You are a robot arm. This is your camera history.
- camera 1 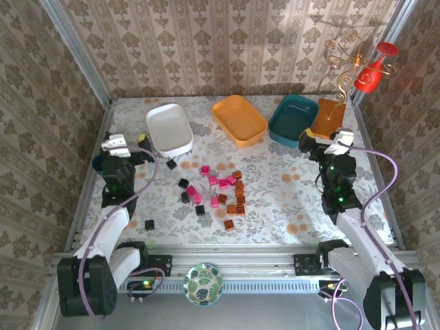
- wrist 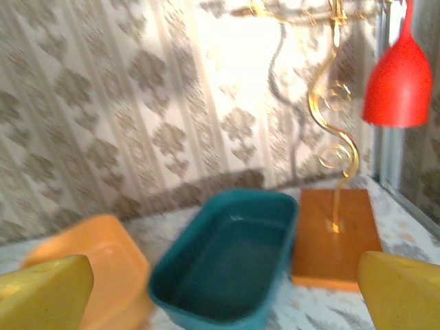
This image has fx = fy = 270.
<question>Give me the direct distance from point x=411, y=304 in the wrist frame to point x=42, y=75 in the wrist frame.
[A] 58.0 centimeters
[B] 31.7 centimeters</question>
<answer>[A]</answer>
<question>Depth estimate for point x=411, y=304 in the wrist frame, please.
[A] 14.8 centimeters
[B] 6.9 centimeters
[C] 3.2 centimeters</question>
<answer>[B]</answer>
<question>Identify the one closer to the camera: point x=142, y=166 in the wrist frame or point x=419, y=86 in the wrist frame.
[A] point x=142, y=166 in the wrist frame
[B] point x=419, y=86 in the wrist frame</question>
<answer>[B]</answer>
